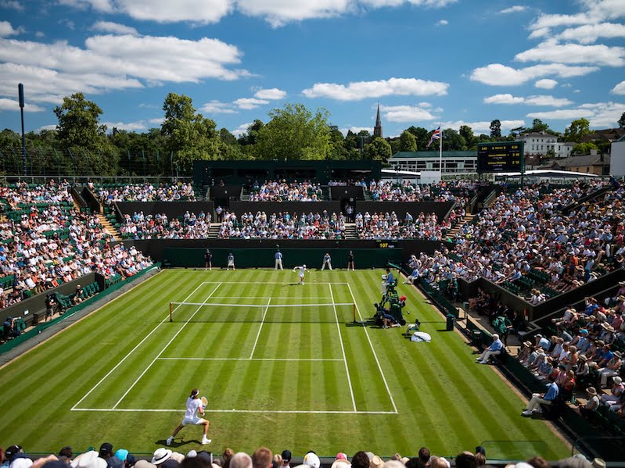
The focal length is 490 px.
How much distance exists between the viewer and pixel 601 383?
14317 mm

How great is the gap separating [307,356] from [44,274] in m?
16.1

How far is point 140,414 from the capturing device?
1333cm

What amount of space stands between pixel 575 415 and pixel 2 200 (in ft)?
119

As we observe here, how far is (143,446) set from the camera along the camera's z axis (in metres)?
11.7

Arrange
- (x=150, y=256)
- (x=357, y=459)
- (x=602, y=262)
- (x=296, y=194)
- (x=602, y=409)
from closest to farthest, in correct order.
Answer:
1. (x=357, y=459)
2. (x=602, y=409)
3. (x=602, y=262)
4. (x=150, y=256)
5. (x=296, y=194)

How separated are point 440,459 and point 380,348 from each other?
12615mm

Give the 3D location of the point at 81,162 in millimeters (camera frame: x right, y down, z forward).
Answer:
(-25029, -7719, 51820)

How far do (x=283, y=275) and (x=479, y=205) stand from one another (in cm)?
1993

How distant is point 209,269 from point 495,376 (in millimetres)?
24385

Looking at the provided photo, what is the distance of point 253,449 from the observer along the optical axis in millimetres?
11499

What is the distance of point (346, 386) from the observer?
50.6 feet

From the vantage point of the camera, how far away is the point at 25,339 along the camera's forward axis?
19.1 metres

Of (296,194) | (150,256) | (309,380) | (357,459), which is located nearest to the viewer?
(357,459)

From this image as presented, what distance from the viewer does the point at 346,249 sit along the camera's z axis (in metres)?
37.3

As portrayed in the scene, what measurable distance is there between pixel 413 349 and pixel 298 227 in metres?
22.8

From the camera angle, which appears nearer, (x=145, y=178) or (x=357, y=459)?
(x=357, y=459)

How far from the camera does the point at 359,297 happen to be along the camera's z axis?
27.5 metres

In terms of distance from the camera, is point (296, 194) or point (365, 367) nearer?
point (365, 367)

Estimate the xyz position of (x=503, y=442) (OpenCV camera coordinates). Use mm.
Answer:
(4336, 4752, 11190)

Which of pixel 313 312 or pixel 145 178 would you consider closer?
pixel 313 312

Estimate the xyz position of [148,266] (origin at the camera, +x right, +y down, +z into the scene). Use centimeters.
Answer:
(-1184, 231, 3459)

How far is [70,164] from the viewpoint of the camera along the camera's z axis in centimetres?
4929
